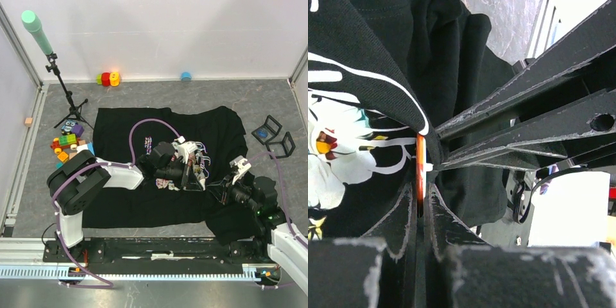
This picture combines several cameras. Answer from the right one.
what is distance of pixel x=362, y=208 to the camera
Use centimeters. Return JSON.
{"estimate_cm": 15.1}
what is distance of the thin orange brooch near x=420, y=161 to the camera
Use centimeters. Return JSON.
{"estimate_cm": 12.4}
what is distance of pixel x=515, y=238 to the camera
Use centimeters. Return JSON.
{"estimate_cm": 35.1}
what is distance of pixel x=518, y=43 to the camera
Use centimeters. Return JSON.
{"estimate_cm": 39.8}
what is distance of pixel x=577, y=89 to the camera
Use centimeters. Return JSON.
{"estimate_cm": 14.9}
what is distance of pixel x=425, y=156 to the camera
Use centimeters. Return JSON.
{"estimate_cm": 12.6}
